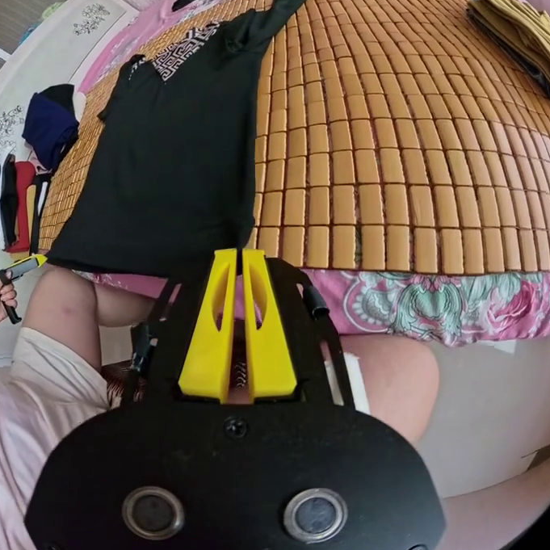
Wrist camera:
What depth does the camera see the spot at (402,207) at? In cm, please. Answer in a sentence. It's 20.9cm away.
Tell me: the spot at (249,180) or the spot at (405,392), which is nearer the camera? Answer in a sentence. The spot at (405,392) sits closer.
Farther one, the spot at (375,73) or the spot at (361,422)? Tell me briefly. The spot at (375,73).
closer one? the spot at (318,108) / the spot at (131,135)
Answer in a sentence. It looks like the spot at (318,108) is nearer.
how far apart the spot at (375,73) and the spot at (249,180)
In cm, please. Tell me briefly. 24.4cm or so.
